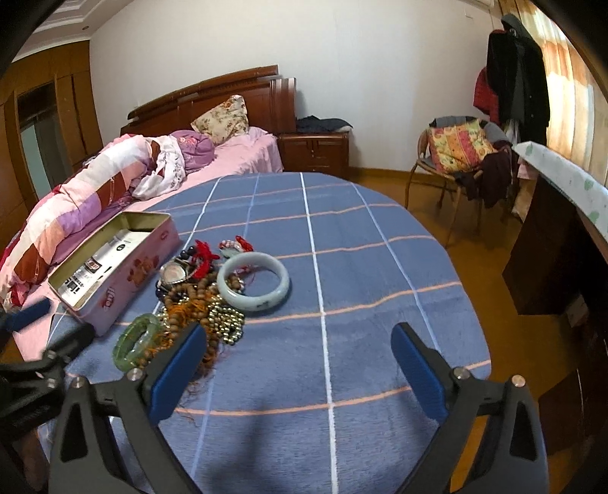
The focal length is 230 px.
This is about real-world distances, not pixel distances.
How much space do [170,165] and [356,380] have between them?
1.190 metres

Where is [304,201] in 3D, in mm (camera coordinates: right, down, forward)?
(13, -95, 373)

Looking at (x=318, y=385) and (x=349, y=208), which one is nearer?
(x=318, y=385)

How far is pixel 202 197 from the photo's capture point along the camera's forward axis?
427 mm

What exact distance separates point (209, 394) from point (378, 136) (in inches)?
84.10

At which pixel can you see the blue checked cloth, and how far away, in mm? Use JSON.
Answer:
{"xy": [361, 266], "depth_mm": 247}

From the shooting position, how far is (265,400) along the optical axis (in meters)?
0.147

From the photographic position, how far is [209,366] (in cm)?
17.2

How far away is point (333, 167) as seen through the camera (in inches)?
64.10

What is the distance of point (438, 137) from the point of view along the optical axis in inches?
42.43

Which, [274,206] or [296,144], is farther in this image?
[296,144]

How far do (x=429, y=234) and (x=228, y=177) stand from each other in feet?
1.387

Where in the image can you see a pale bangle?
[254, 287]

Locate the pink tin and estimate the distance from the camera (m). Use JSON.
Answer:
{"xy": [114, 281], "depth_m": 0.210}

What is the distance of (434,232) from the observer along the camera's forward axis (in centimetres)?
126.6

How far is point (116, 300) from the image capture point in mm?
213

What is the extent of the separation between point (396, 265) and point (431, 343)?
0.333ft

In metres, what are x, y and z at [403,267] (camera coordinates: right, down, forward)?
(0.115, 0.008, 0.232)

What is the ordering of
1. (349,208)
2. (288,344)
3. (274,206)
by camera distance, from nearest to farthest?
(288,344) → (349,208) → (274,206)

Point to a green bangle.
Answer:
(137, 340)

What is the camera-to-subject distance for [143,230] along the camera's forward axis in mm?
355
